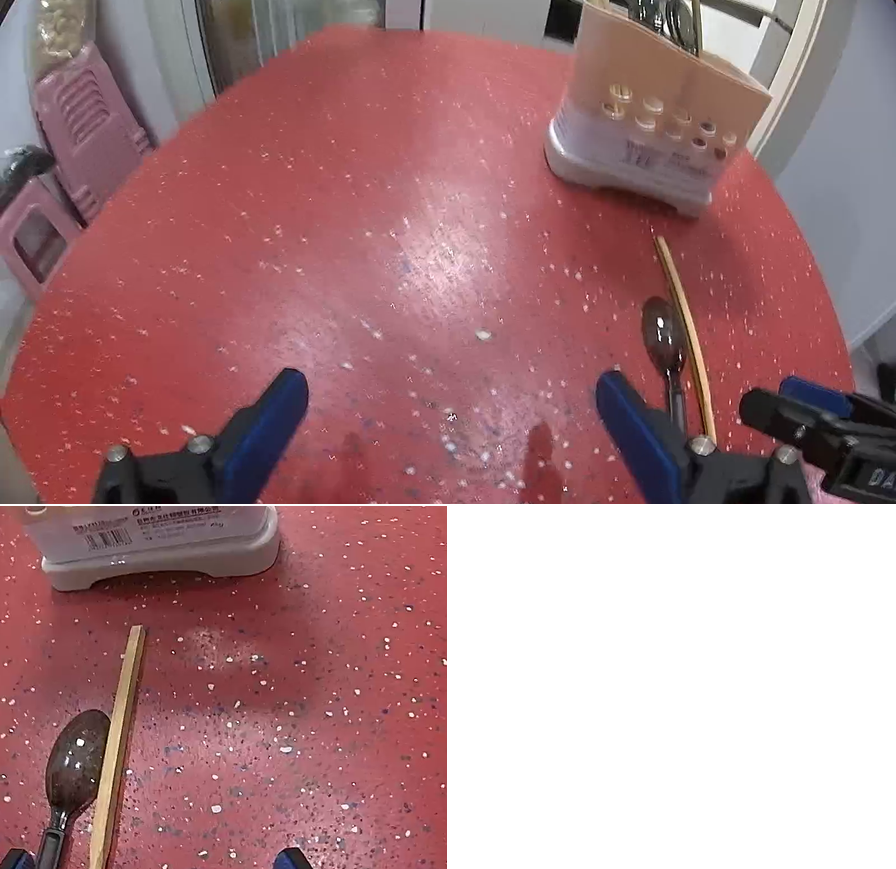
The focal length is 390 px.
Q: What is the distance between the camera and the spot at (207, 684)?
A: 183mm
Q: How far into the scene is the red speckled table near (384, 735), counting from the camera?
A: 157mm
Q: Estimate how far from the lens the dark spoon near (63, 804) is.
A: 153mm
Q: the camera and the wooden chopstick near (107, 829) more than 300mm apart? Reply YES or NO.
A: NO
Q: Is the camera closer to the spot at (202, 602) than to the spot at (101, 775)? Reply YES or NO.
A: NO
